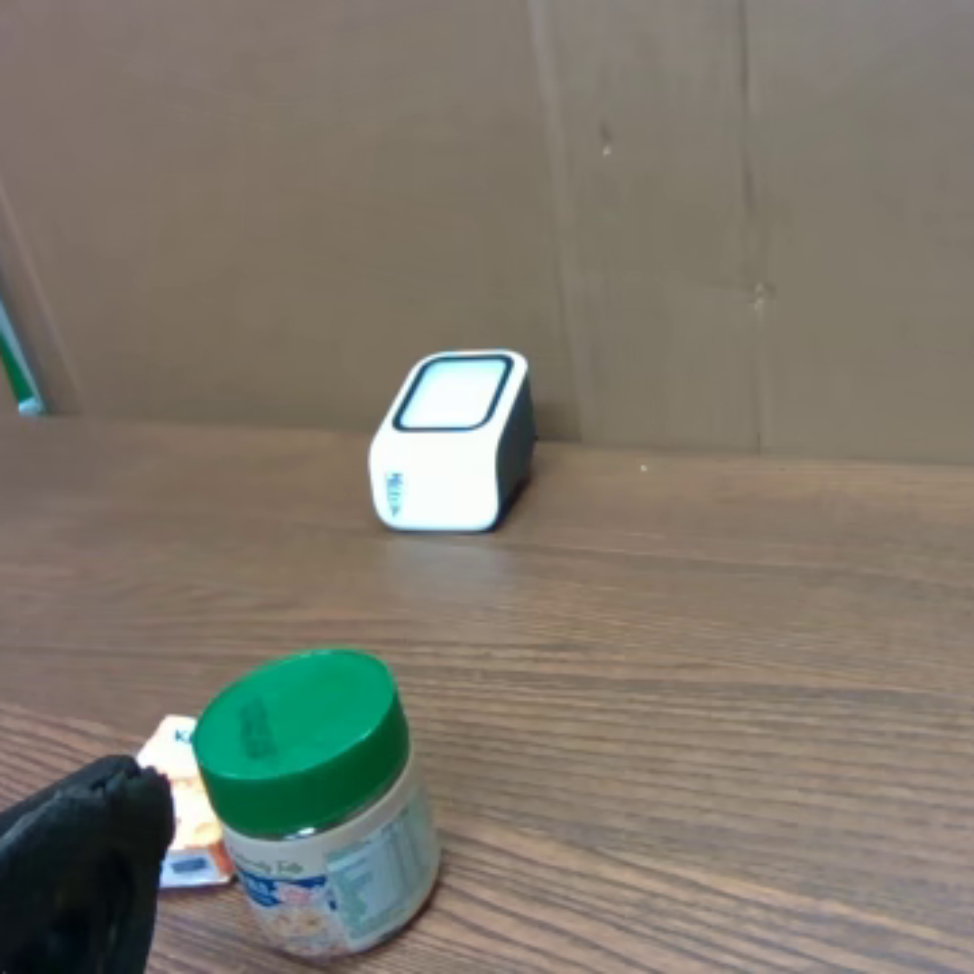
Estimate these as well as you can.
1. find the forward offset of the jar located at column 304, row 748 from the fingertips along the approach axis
138mm
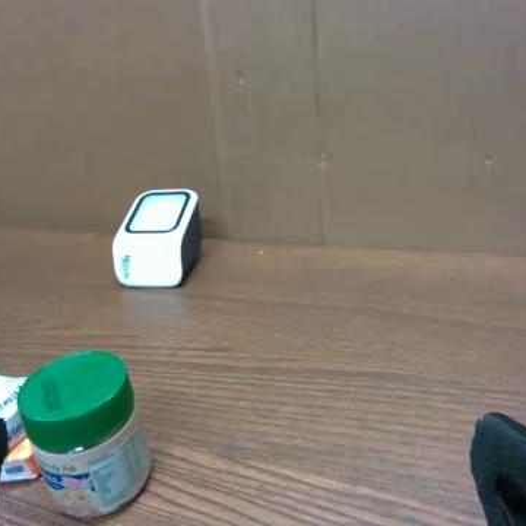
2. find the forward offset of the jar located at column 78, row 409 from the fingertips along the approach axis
133mm
